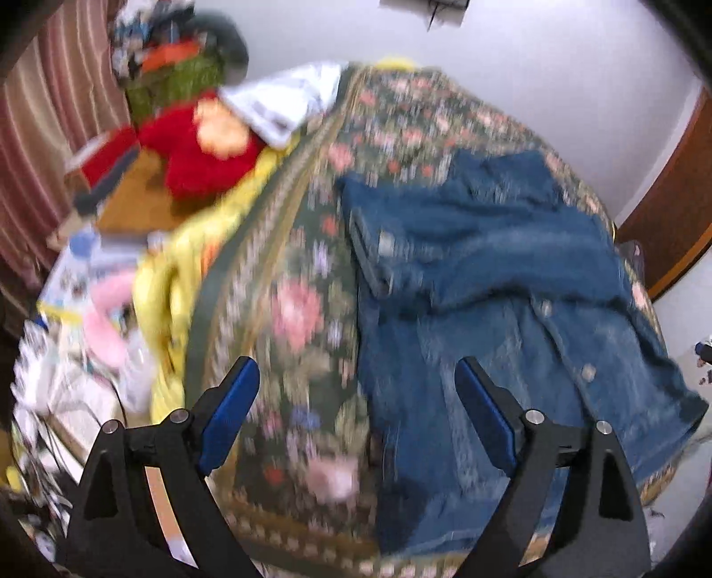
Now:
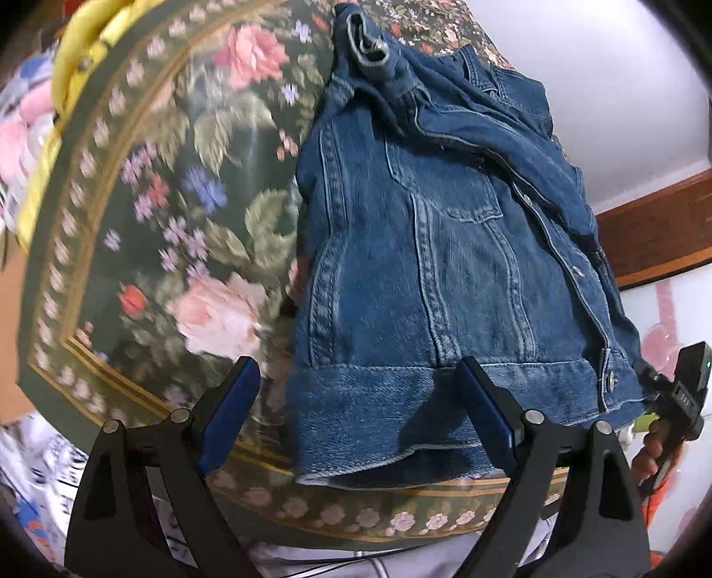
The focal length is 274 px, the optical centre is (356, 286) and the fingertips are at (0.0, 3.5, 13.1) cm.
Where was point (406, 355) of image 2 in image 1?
[443, 488]
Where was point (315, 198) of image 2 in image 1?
[374, 405]
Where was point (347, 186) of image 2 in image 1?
[392, 389]
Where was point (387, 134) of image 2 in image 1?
[418, 314]
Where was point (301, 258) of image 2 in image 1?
[374, 437]
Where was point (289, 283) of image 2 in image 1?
[371, 451]
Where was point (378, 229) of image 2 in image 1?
[421, 405]
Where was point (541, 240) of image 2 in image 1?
[555, 355]
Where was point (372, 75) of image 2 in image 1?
[386, 301]
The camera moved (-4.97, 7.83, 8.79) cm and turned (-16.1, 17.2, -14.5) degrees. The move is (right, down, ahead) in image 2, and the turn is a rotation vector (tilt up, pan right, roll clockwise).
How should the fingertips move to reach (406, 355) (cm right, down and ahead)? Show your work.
Same point in image 1: (443, 488)
Lens distortion: too large to triangulate
Depth ≈ 11.3 cm
Right of the camera ≈ 2.2 cm
Down from the camera ≈ 3.0 cm
From the fingertips = (right, down, depth) - fingertips = (2.2, 3.0, 11.3) - (0.0, 3.5, 13.1) = (2.2, -0.5, -1.8) cm
If I closed now, would that point be between the fingertips? maybe
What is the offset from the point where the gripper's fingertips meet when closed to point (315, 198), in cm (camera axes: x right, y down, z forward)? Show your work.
Same point in image 1: (374, 405)
Lens distortion: too large to triangulate
Depth ≈ 14.7 cm
Right of the camera ≈ -2.3 cm
Down from the camera ≈ -4.9 cm
From the fingertips = (right, down, depth) - fingertips = (-2.3, -4.9, 14.7) - (0.0, 3.5, 13.1) = (-2.3, -8.4, 1.6) cm
If I closed now, would that point be between the fingertips? no
